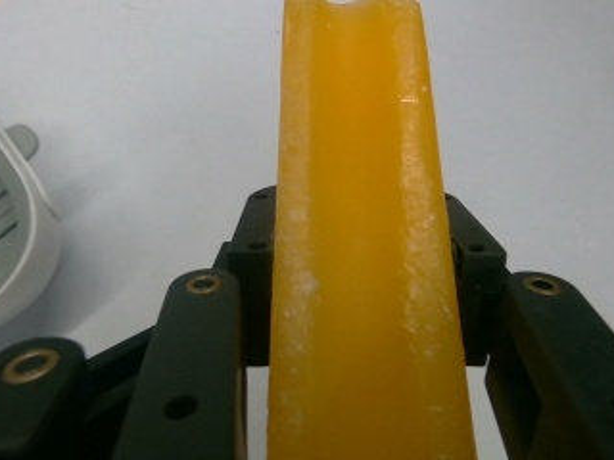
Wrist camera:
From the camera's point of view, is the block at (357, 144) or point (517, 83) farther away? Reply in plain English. Between point (517, 83) and the block at (357, 144), the one lying at greater depth is point (517, 83).
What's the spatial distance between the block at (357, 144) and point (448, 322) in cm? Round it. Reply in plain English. In the real scene, the block at (357, 144) and point (448, 322) are separated by 4 cm, point to point.
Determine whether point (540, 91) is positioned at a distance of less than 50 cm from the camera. yes
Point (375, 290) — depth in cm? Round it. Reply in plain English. Point (375, 290) has a depth from the camera of 7 cm.
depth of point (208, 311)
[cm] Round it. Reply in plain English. The distance between the lens and point (208, 311) is 7 cm.
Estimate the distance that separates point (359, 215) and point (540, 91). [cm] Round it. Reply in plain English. Point (359, 215) and point (540, 91) sit about 28 cm from each other.
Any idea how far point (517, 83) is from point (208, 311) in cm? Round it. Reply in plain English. From point (517, 83) to point (208, 311) it is 30 cm.
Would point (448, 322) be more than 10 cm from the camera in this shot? no
